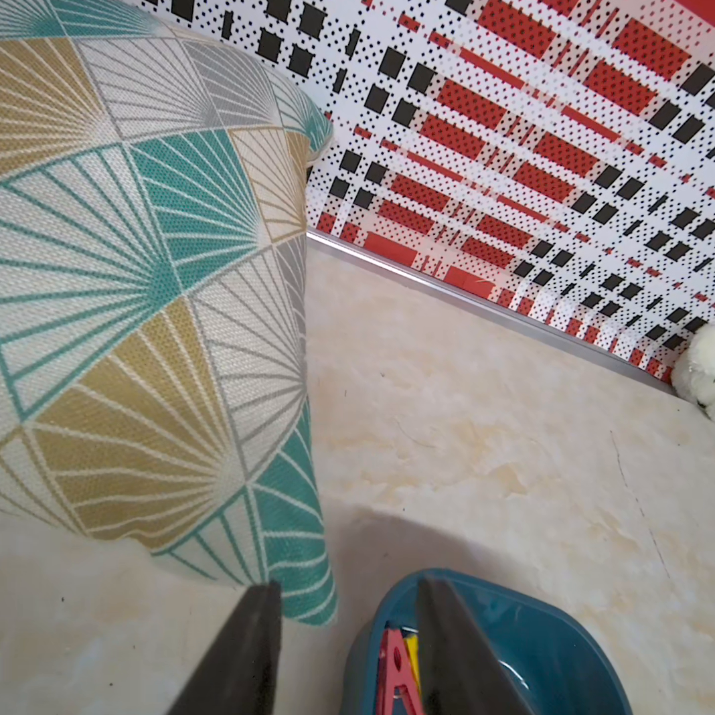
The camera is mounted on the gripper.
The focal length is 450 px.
After a 20 cm push forward along its pointing axis, is the end effector still shy of the patterned pillow at (1, 177)?
=> No.
Is the patterned pillow at (1, 177) positioned to the left or right of the gripper in this frame?
=> left
